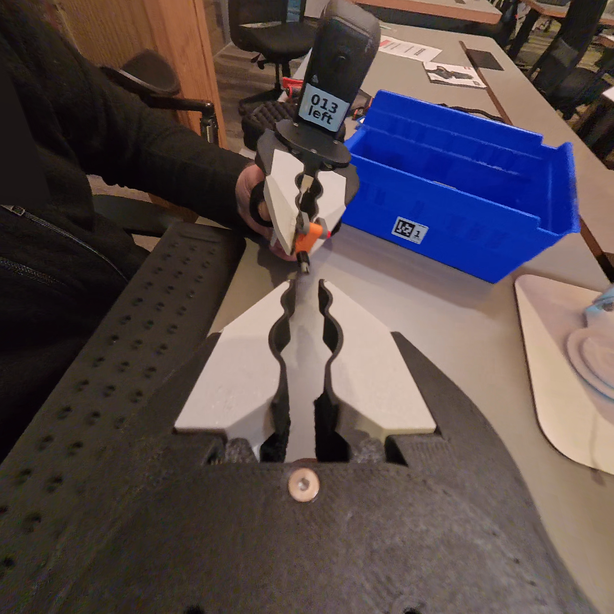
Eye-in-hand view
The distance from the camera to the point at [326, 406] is 0.241 m.
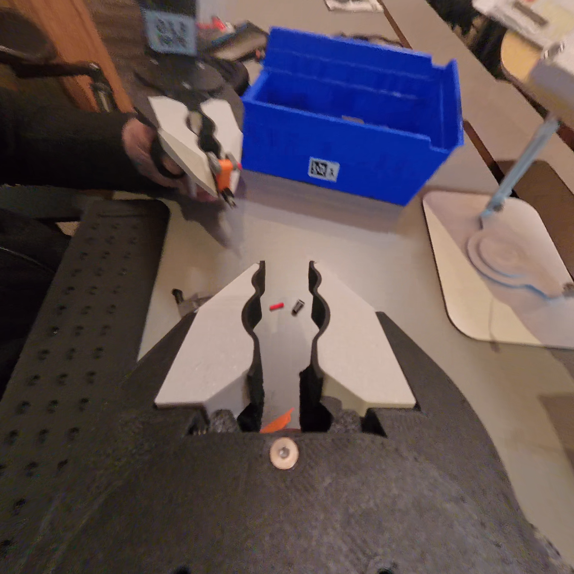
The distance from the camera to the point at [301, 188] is 0.361 m.
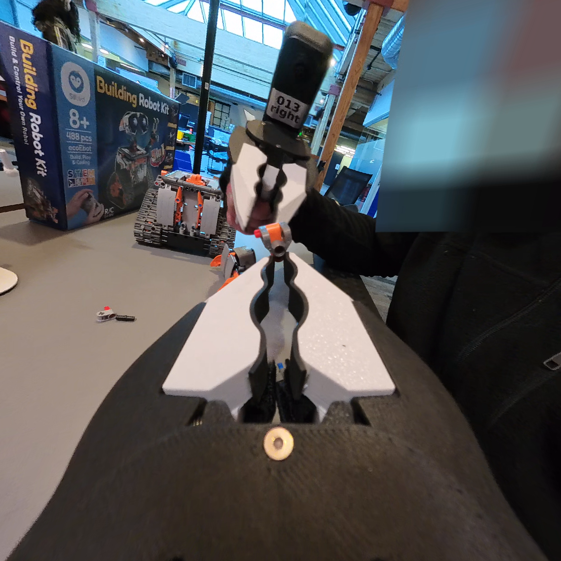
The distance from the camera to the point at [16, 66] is 0.264 m.
